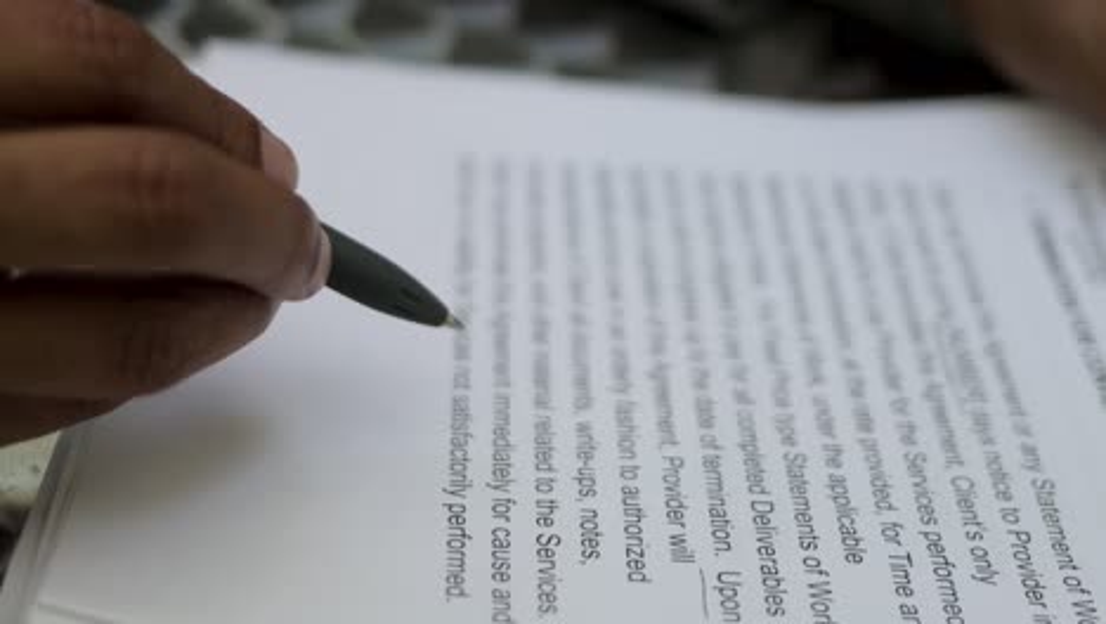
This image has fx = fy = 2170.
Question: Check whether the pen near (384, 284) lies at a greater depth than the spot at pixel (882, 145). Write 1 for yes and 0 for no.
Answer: 0

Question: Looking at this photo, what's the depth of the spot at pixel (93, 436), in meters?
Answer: 0.307 meters

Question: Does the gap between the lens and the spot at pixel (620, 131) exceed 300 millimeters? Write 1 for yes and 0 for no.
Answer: 1

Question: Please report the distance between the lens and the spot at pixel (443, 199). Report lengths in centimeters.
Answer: 35.7 centimeters

